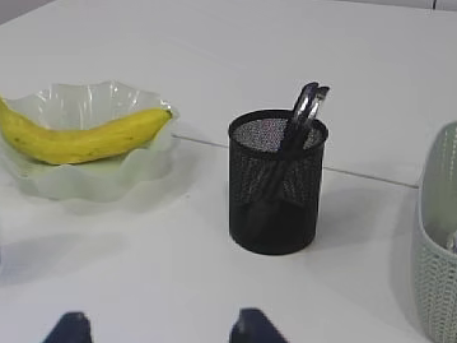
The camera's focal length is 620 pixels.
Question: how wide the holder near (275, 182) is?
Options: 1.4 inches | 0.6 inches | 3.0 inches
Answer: 3.0 inches

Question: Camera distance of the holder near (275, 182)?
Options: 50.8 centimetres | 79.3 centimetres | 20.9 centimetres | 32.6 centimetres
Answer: 50.8 centimetres

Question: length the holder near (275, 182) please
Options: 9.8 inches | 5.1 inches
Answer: 5.1 inches

